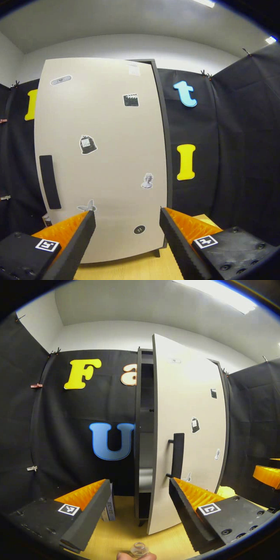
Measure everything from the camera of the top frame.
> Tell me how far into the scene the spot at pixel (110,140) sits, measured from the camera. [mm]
roughly 329 mm
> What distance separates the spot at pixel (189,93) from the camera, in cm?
roughly 114.0 cm
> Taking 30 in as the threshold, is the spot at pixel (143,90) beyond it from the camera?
no
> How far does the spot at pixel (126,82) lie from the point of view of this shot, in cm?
roughly 38.8 cm
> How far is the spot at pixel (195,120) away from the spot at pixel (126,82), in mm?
roughly 921 mm
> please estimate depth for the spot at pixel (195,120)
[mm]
roughly 1141 mm
